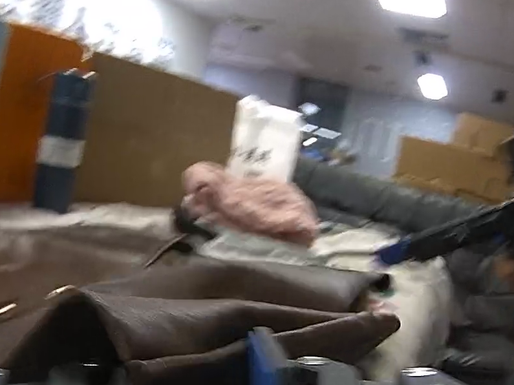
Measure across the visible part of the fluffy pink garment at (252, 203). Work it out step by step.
Actual size ≈ 21.8 cm
Edges: (183, 186), (319, 220)
Size in the image = √((319 - 183)² + (220 - 186)²) = 140 px
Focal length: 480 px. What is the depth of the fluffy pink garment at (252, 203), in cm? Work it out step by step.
Distance from the camera = focal length × actual size / size in the image = 480 × 21.8 / 140 = 74.7 cm
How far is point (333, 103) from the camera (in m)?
5.55
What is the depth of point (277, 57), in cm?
551.4
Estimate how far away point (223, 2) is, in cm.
499.6
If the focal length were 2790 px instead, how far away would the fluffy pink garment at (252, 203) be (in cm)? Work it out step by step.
Distance from the camera = focal length × actual size / size in the image = 2790 × 21.8 / 140 = 434.4 cm
